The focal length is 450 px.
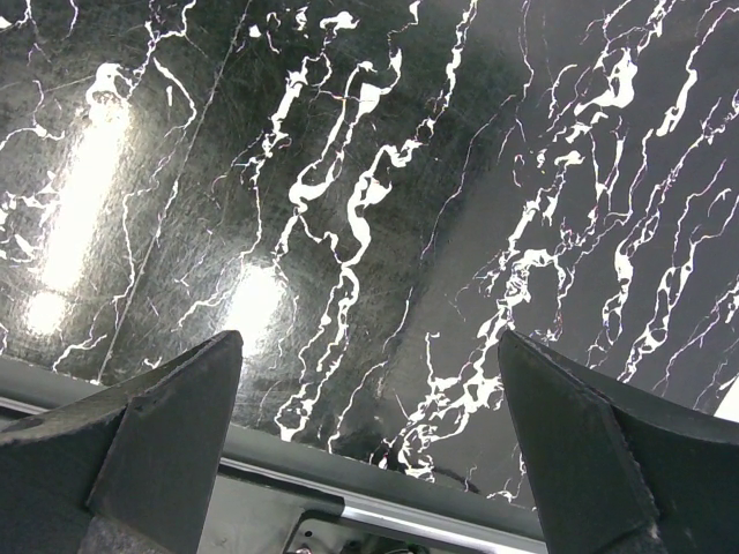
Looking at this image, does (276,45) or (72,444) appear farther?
(276,45)

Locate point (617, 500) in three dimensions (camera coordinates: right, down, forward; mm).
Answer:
(42, 38, 78)

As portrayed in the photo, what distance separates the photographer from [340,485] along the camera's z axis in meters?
0.376

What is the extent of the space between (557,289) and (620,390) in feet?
0.939

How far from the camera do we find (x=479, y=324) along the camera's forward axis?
1.169ft

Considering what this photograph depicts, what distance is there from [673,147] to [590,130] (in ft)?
0.248

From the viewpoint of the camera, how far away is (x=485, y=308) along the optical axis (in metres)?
0.353

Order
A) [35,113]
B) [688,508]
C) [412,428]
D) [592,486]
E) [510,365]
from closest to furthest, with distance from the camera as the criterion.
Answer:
[688,508] < [592,486] < [510,365] < [35,113] < [412,428]

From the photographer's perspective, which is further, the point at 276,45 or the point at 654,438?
the point at 276,45

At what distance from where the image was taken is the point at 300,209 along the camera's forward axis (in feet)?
1.008

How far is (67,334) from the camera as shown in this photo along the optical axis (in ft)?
0.980

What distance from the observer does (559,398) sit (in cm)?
10.2

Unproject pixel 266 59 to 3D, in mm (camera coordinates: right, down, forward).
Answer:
(-67, -139, 280)

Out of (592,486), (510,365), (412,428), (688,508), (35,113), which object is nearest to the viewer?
(688,508)

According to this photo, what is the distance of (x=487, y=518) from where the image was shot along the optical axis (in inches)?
16.26

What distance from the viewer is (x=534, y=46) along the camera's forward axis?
30.9 cm

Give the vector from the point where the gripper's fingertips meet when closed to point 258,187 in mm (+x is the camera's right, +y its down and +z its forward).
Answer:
(-75, -82, 149)

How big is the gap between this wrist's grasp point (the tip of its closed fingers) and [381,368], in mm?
206

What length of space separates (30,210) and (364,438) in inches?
10.99

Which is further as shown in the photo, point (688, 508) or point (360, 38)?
point (360, 38)

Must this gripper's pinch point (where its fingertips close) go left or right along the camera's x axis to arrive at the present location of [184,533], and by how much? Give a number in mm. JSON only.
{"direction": "left", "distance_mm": 42}

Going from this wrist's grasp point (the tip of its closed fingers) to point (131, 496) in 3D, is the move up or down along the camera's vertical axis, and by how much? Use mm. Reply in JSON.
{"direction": "down", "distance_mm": 20}

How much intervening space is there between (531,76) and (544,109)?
2.4 centimetres

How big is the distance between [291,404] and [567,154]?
27.9 cm

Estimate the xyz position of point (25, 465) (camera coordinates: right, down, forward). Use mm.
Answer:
(-45, 24, 58)

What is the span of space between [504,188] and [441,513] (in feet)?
0.947

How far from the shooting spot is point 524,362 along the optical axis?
125mm
